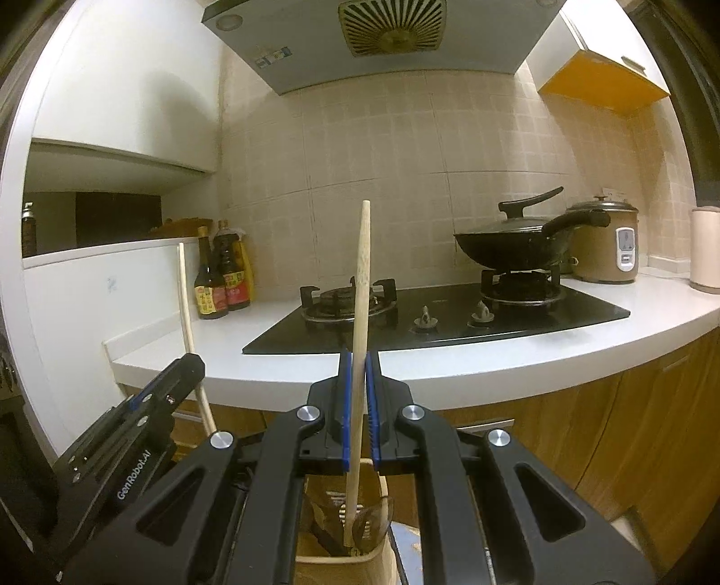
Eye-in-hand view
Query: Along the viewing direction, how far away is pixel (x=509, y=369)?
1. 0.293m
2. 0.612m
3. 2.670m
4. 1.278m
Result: 1.
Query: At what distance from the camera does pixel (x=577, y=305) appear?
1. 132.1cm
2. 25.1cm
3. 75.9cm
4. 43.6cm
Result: 4.
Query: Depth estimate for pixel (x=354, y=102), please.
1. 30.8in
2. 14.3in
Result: 1.
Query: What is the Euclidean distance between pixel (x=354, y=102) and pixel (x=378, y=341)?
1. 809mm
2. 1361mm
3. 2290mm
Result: 1.
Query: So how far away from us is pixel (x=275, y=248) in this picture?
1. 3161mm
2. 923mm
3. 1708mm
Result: 2.
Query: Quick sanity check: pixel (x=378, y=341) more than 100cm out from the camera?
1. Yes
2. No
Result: 2.
